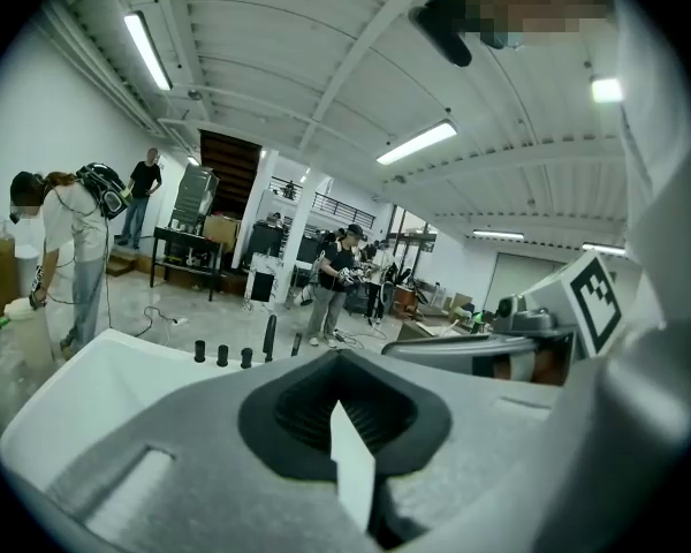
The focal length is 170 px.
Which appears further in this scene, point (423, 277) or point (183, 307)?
point (423, 277)

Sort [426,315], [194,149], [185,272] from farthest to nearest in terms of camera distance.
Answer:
1. [426,315]
2. [194,149]
3. [185,272]

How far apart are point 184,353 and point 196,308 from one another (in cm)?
177.2

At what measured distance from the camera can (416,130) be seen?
174.9 centimetres

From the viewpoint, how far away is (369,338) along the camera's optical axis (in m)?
2.77

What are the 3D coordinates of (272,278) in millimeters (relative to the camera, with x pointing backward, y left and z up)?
(-2440, 1071, -30)

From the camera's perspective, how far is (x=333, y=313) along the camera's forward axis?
2224 millimetres

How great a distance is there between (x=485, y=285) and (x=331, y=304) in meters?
5.48

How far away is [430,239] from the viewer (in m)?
6.62

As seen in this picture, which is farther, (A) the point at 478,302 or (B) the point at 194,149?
(A) the point at 478,302

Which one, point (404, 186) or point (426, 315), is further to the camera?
point (426, 315)

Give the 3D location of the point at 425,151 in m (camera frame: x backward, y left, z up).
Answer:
(-2.106, -1.196, 1.827)

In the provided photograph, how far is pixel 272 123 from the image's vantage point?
213.3 centimetres

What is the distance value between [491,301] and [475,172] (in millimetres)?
4637

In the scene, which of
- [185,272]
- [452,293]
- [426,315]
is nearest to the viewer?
[185,272]

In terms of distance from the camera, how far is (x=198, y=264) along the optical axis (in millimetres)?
2436

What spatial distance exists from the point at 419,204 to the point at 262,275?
406.3cm

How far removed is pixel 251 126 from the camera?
83.78 inches

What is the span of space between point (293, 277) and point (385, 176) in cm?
277.1

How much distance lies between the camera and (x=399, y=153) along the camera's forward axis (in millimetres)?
1892

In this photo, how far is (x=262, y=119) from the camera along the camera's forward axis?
203.3 centimetres

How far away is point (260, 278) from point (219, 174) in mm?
2987

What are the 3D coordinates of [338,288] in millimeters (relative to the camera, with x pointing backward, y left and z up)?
(-2040, 87, -143)
